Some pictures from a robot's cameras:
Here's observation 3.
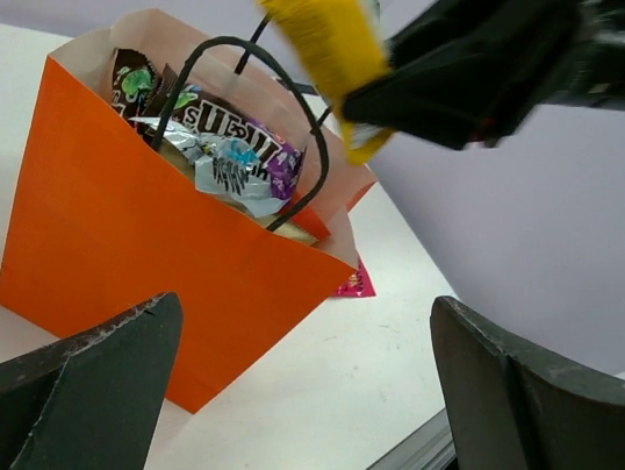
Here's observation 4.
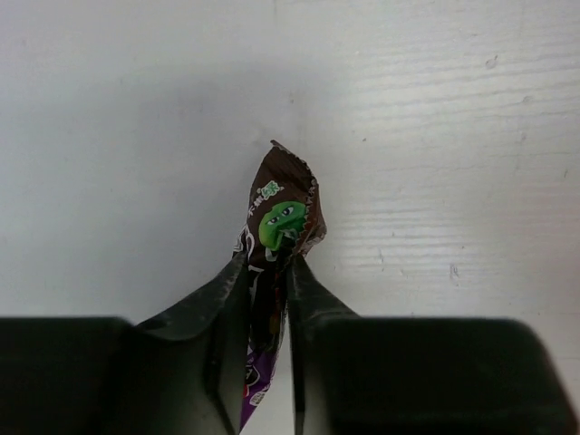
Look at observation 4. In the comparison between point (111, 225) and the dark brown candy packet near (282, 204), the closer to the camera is the dark brown candy packet near (282, 204).
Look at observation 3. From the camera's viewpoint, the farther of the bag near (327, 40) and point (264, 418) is point (264, 418).
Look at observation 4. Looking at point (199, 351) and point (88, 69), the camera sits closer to point (199, 351).
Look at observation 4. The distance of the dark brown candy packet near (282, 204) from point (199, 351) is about 7 cm.
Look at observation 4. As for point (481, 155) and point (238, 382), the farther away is point (481, 155).
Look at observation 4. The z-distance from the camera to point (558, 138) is 13 cm.
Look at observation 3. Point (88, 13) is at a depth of 67 cm.
